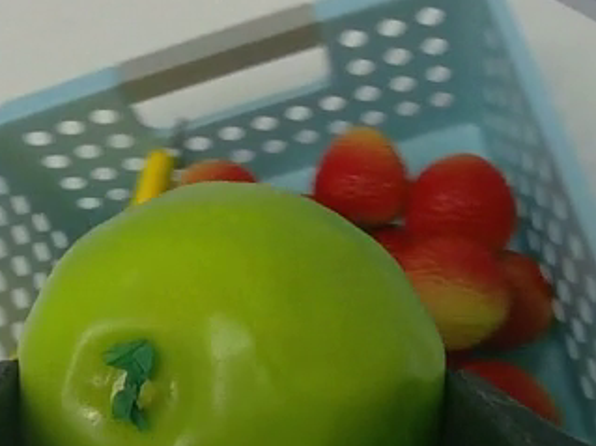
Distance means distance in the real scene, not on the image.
line length the spot at (510,264) to the spot at (230,17)	22.5cm.
measured depth of the spot at (312,153)	36.8cm.
the spot at (363,88) depth (from camera)	34.1cm.
measured depth of the spot at (453,310)	26.1cm.
farther item, the spot at (510,264) vs the spot at (230,17)	The spot at (230,17).
